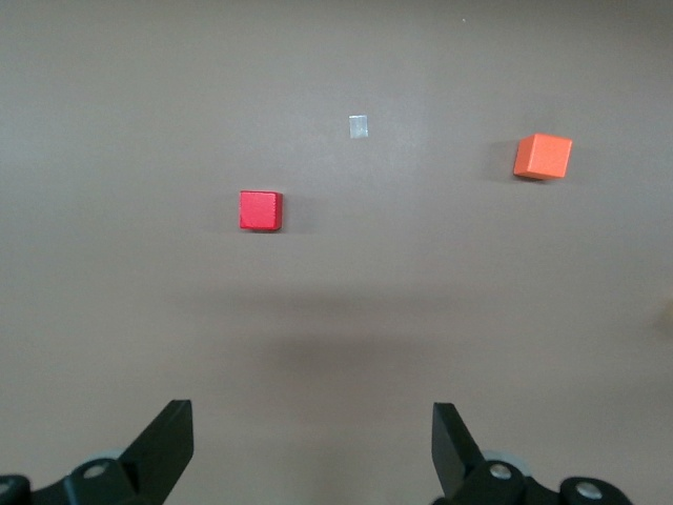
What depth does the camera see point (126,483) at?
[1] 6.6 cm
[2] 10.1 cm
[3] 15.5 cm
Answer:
[2] 10.1 cm
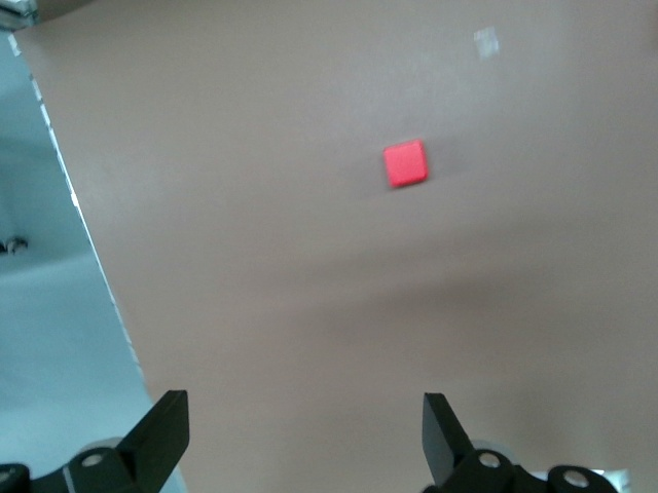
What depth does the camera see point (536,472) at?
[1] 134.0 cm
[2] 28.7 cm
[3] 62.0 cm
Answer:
[3] 62.0 cm
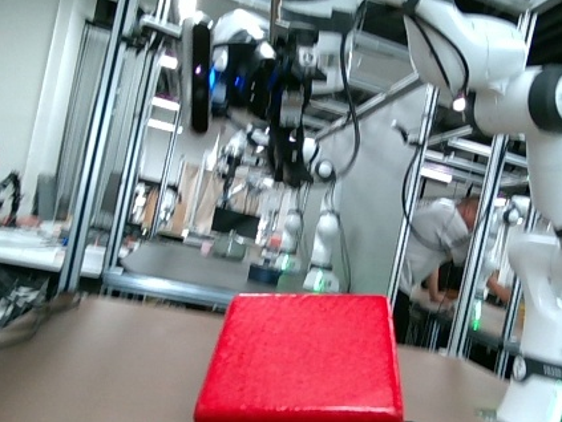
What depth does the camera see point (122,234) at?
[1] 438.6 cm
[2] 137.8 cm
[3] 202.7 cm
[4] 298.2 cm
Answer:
[3] 202.7 cm
